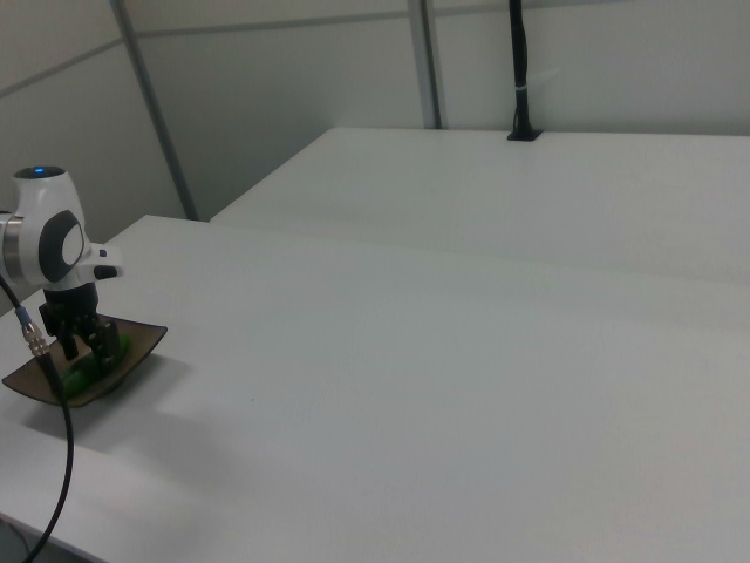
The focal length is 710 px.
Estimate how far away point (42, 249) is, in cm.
93.8
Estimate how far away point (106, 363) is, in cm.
116.7
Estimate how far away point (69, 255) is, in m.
0.98
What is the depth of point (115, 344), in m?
1.15
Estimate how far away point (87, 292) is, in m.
1.10
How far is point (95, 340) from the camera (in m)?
1.15
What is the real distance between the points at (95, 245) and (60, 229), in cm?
15.6
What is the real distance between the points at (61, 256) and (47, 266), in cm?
2.3
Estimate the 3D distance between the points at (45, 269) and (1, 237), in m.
0.07
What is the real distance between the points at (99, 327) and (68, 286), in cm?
9.0
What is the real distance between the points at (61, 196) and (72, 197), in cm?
2.5
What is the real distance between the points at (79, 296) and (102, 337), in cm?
7.6
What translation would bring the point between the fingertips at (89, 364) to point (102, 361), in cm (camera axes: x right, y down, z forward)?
3.5, -0.8, -3.4
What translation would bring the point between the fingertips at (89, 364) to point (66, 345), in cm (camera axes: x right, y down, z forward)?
-3.5, -3.3, -1.0
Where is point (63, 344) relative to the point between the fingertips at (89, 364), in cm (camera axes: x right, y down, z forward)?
-3.7, -3.5, -1.4
